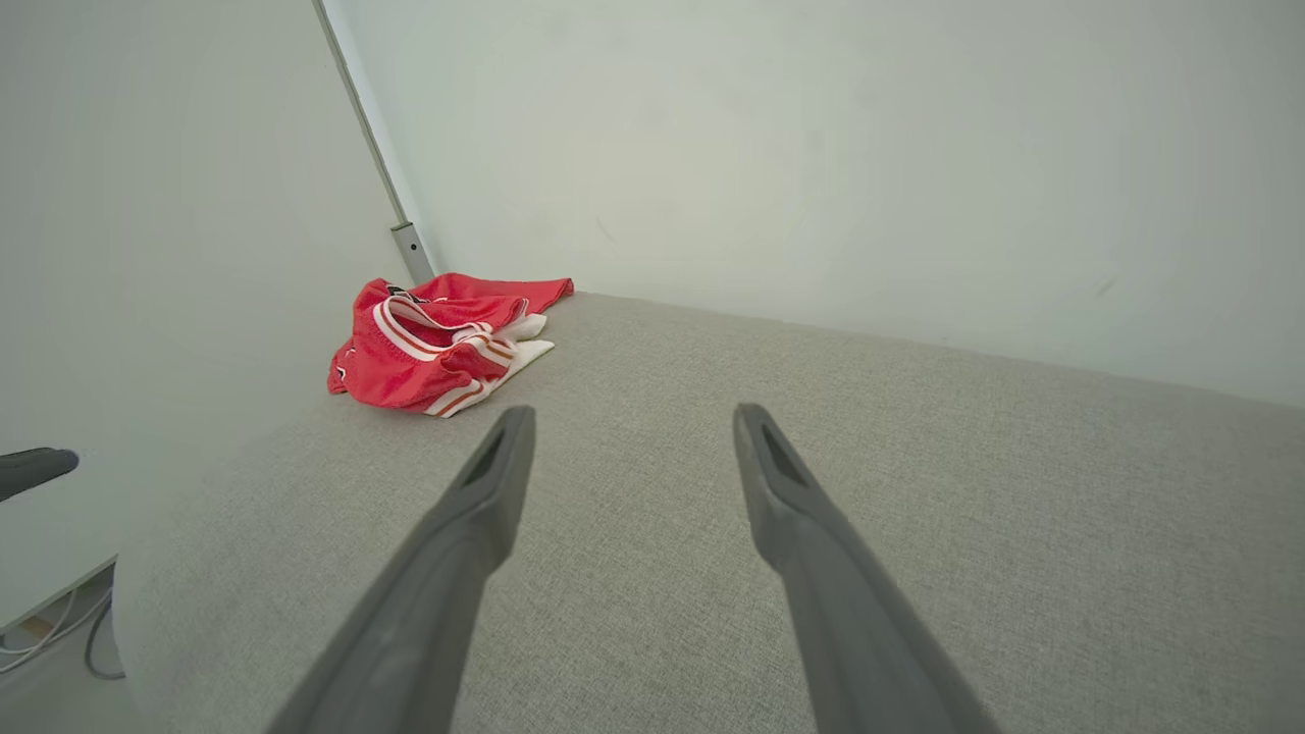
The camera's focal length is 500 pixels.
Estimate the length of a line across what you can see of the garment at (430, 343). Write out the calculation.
Physical size ≈ 16.1 cm
Endpoints: (348, 340), (549, 349)
Apparent size = √((549 - 348)² + (349 - 340)²) = 201 px
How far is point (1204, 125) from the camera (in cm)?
32.8
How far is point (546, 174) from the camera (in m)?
0.73
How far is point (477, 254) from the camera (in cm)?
93.8
